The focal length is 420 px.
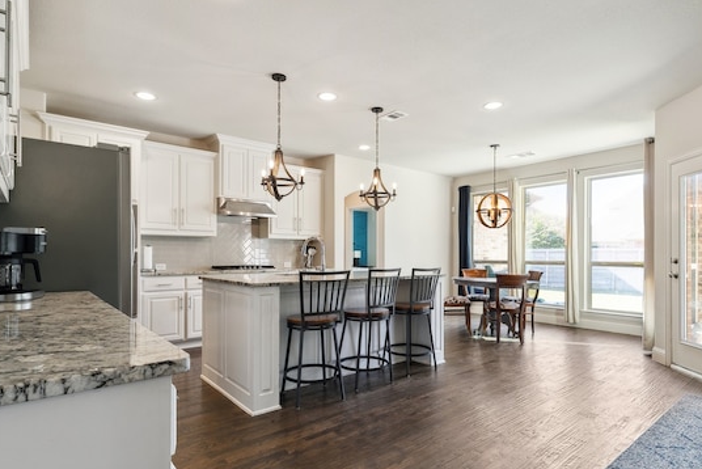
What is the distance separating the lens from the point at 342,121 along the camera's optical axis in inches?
189

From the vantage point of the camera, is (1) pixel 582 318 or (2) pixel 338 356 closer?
(2) pixel 338 356

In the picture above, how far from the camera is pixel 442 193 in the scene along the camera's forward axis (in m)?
8.02

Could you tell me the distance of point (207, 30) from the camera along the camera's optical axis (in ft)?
9.48

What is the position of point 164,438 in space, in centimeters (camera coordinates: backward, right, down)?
(-84, -38, 42)

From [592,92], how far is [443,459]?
3.52m

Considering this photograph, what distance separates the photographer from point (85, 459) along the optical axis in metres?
0.77

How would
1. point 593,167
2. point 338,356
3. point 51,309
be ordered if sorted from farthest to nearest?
point 593,167 → point 338,356 → point 51,309

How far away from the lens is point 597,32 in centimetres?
286

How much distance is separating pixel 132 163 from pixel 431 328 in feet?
12.1

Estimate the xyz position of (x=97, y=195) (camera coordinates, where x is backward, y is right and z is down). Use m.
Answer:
(-2.79, -1.68, -0.25)

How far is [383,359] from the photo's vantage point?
366cm

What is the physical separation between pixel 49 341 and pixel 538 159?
6845mm

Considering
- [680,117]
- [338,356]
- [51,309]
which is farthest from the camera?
[680,117]

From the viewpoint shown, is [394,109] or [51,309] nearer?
[51,309]

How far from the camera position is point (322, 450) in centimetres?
235

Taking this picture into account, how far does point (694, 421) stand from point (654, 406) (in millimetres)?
278

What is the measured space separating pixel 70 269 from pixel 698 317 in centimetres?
515

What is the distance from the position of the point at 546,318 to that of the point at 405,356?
3.61 m

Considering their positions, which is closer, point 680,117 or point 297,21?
point 297,21

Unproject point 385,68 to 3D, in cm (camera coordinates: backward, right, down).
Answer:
(-345, 29, -136)

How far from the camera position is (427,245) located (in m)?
7.67

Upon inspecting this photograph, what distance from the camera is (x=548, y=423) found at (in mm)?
2728
